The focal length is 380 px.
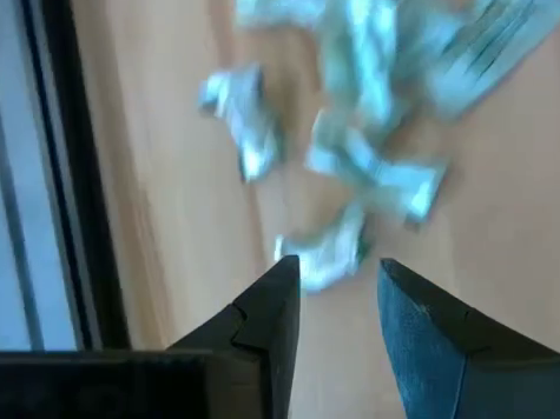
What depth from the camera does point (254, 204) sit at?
19.4 cm

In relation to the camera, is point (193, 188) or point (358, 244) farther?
point (193, 188)

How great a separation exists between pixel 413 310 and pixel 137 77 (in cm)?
19.6

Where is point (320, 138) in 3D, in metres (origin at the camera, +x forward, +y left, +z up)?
(0.164, -0.018, 0.031)

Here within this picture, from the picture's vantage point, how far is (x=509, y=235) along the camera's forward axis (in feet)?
0.495

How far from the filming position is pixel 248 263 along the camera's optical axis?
198mm

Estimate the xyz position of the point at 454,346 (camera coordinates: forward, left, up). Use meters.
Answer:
(0.063, -0.030, -0.024)

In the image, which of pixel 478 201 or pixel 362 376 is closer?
pixel 478 201

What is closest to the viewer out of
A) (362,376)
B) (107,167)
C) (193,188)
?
(362,376)

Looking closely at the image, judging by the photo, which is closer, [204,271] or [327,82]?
[327,82]

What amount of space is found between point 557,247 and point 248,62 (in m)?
0.161

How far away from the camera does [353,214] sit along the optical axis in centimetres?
17.0

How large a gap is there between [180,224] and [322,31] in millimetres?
122

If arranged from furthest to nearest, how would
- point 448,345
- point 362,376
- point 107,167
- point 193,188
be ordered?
1. point 107,167
2. point 193,188
3. point 362,376
4. point 448,345

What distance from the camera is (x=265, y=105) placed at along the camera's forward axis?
0.606 ft

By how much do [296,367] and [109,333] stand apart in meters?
0.111

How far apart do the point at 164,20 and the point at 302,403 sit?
0.696 feet

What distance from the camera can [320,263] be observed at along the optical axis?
0.569ft

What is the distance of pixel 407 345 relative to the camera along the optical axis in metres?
0.085

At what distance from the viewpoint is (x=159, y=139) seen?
213mm

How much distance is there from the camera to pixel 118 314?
0.751ft

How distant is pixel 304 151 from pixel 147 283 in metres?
0.120

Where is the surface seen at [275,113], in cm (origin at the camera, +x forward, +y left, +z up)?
(18.6, 0.2, 4.6)
